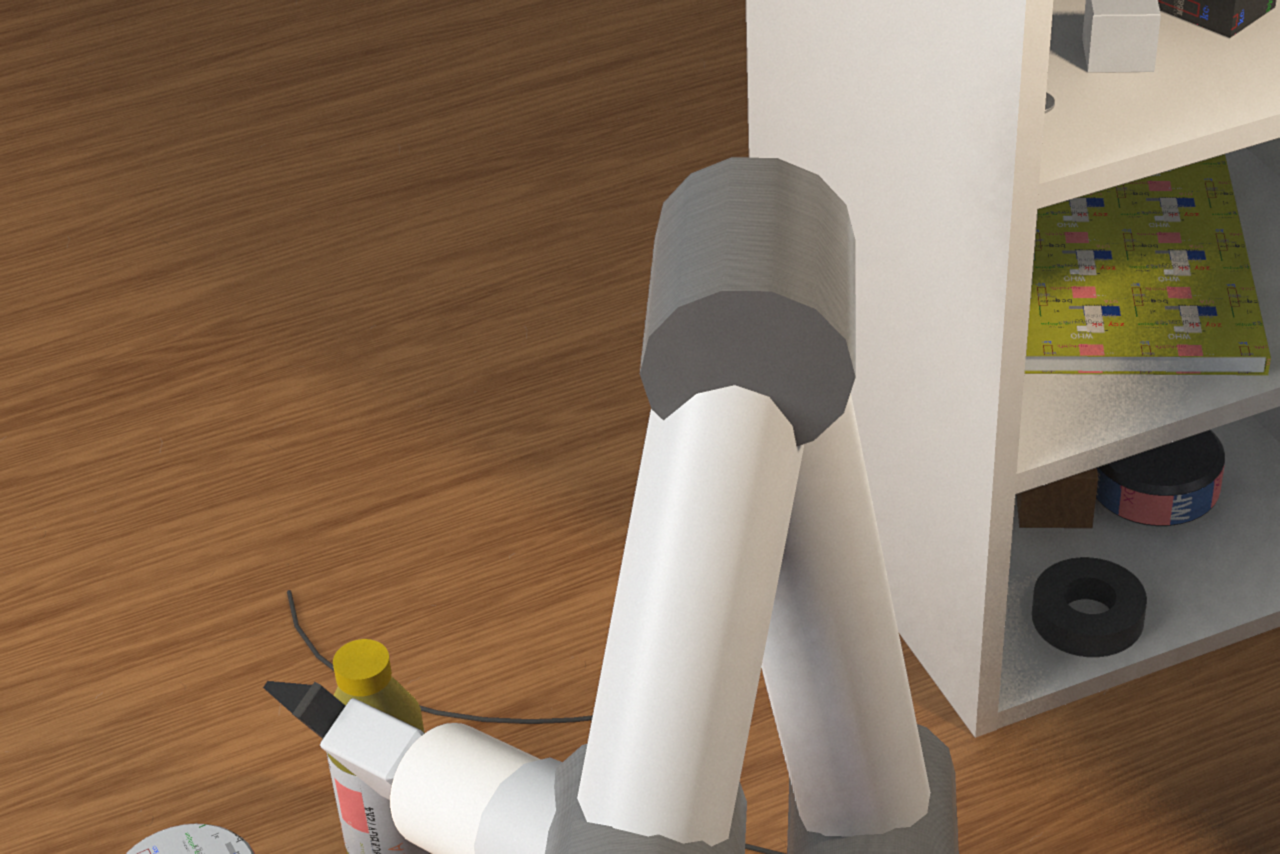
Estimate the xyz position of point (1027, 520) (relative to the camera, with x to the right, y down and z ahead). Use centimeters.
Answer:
(25.0, 6.0, 148.6)

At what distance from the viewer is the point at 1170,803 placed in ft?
4.361

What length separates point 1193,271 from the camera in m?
1.357

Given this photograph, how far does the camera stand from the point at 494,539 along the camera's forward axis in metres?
1.528

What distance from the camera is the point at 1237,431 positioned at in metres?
1.554

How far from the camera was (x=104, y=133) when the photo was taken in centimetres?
193.7

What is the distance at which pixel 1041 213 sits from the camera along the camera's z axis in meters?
1.409

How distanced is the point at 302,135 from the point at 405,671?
637 mm

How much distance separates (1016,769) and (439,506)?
0.436 metres

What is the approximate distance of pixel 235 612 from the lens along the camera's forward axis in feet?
4.878

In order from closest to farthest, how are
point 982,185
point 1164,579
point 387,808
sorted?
point 982,185 → point 387,808 → point 1164,579

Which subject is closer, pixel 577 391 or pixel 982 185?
pixel 982 185

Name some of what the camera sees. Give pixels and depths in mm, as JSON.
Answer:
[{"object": "can", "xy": [1165, 481], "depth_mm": 1467}, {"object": "cube", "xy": [1121, 35], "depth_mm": 1186}]

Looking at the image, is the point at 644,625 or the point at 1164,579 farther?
the point at 1164,579

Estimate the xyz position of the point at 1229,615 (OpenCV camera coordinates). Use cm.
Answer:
(36.5, 11.7, 142.2)

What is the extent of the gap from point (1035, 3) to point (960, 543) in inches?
14.32

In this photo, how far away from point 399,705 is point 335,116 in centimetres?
82.0

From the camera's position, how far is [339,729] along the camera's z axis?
3.533ft
